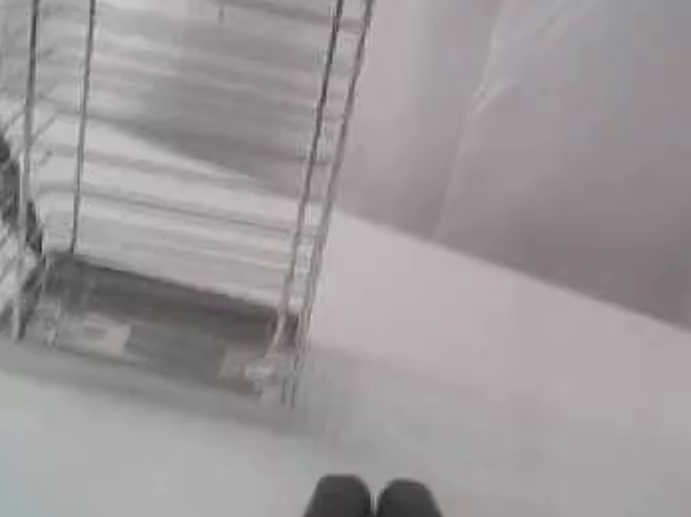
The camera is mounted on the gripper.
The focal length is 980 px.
Which is at less depth: the spot at (556, 48) or the spot at (20, 450)?
A. the spot at (556, 48)
B. the spot at (20, 450)
B
depth of the spot at (78, 398)
A. 135.1 centimetres
B. 78.4 centimetres
C. 233.1 centimetres
D. 45.4 centimetres
D
how far away is the spot at (556, 48) from the spot at (180, 38)
A. 29.6 centimetres
B. 49.3 centimetres
A
Distance of the spot at (188, 376) from the lens?
A. 28.2 centimetres
B. 16.4 centimetres
C. 82.8 centimetres
D. 48.3 centimetres
D
Of the spot at (385, 474) and the spot at (460, 52), which one is farther from the camera?
A. the spot at (460, 52)
B. the spot at (385, 474)
A
Give me the range from the camera to the spot at (180, 38).
A. 128.0 centimetres
B. 205.8 centimetres
C. 330.8 centimetres
D. 79.6 centimetres
D
